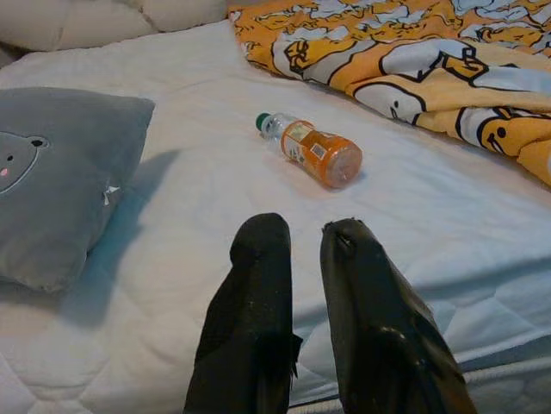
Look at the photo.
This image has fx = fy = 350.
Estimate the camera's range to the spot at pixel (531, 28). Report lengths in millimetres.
It's 737 mm away.
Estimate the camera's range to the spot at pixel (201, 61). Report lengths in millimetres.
It's 881 mm away.
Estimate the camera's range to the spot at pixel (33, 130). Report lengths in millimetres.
It's 351 mm away.
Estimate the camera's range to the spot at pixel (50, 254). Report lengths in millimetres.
It's 307 mm away.
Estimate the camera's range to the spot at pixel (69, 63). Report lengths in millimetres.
It's 1027 mm away.
